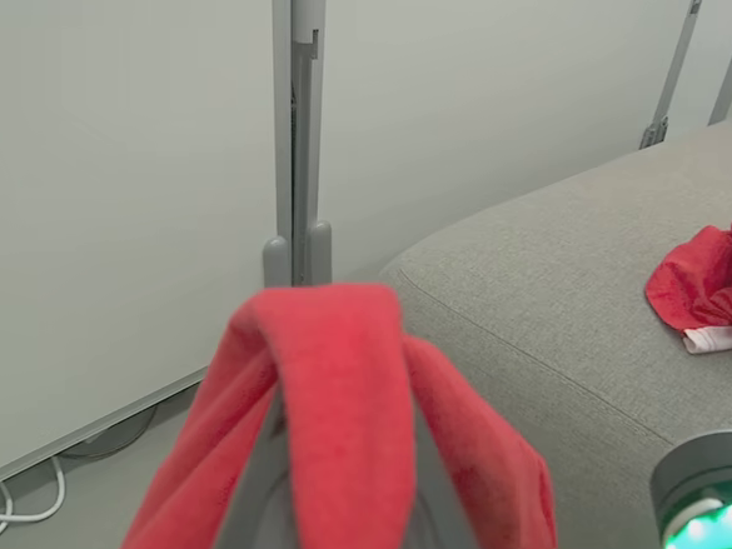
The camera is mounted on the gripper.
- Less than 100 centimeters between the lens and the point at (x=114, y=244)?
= yes
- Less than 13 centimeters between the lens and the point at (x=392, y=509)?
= yes
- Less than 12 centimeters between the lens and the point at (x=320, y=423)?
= yes
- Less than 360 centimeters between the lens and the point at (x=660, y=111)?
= yes
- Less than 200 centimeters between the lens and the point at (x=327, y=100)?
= yes
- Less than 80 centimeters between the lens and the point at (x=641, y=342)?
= yes
